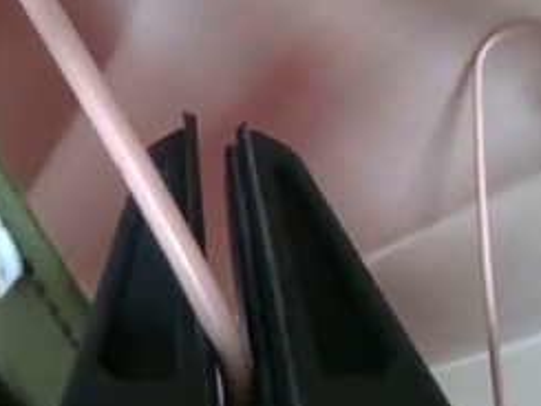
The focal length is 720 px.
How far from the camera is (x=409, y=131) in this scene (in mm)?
460

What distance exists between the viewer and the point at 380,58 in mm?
406

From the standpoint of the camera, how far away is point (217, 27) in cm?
39.6

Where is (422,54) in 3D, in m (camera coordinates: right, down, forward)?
(0.080, -0.080, 0.400)

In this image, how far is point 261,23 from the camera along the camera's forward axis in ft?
1.278

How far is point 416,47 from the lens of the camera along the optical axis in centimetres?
39.5

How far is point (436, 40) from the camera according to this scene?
1.282ft

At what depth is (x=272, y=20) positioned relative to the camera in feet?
1.271

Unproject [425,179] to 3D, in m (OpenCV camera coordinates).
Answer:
(0.102, -0.016, 0.507)

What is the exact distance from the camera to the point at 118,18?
1.297 feet

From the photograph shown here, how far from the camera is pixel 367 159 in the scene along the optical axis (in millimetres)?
491

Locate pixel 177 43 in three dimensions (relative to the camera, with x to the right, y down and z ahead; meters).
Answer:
(-0.054, -0.092, 0.410)
